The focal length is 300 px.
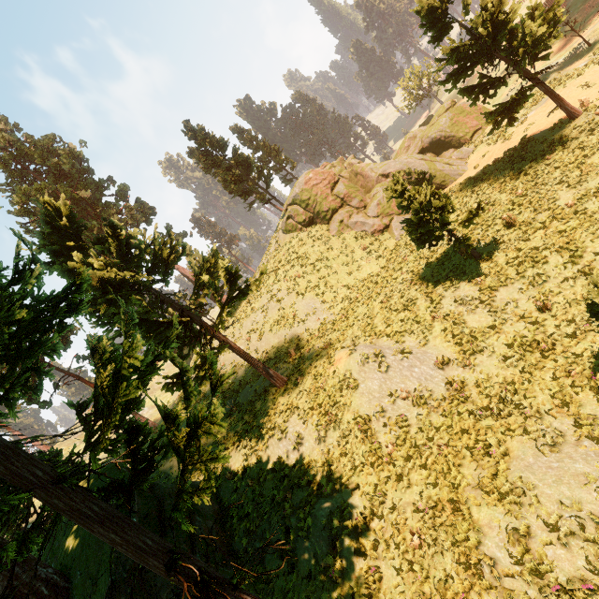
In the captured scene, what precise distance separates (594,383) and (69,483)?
13.6m

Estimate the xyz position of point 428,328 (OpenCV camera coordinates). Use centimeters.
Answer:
(620, 138, 1444)

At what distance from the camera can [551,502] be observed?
6.97 meters

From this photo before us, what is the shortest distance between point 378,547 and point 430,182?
23765mm

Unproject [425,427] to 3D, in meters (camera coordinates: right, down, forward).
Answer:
(4.60, 4.67, 10.95)

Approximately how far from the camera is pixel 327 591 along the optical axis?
8781 millimetres

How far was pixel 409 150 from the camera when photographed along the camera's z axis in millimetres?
35375

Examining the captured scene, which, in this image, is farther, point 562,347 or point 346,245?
point 346,245

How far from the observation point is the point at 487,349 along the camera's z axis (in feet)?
39.4

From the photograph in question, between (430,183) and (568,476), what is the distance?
21811mm

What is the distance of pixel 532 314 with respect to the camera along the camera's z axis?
39.2ft

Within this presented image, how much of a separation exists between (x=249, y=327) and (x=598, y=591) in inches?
1031

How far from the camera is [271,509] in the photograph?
39.9 ft

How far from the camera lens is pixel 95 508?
5930 millimetres

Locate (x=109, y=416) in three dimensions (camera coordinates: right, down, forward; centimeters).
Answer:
(-395, 245, 625)

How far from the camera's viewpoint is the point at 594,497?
6.66m

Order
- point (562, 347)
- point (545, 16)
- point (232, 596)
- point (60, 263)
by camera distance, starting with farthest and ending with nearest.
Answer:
point (545, 16), point (60, 263), point (562, 347), point (232, 596)

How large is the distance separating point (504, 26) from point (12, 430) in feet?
276

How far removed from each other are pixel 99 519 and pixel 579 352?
46.1 ft

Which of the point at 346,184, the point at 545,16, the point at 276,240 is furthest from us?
the point at 276,240

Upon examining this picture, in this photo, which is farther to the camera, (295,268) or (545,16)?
(295,268)

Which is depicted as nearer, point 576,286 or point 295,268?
point 576,286

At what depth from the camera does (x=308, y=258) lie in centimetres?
2877
